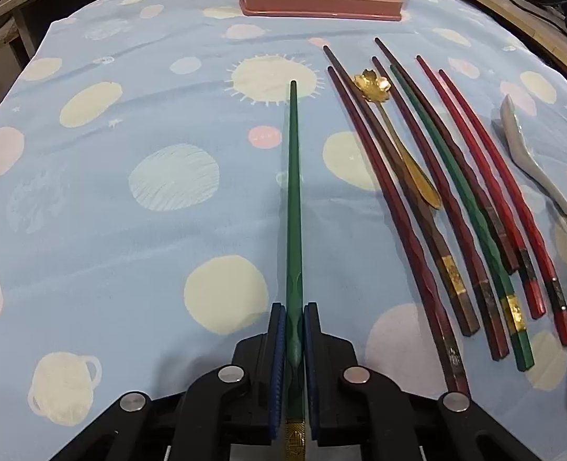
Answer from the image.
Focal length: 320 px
How much further away from here is the gold flower spoon near column 392, row 134 than the green chopstick near column 293, row 181?
Along the optical axis, the gold flower spoon near column 392, row 134 is offset behind the green chopstick near column 293, row 181 by 1.1 inches.
What is the depth value of the white ceramic spoon near column 529, row 164?
The distance between the lens and the white ceramic spoon near column 529, row 164 is 7.0 inches.
what depth is the spot at pixel column 168, row 388 at
From the viewpoint of this photo, the spot at pixel column 168, row 388 is 4.3 inches away.
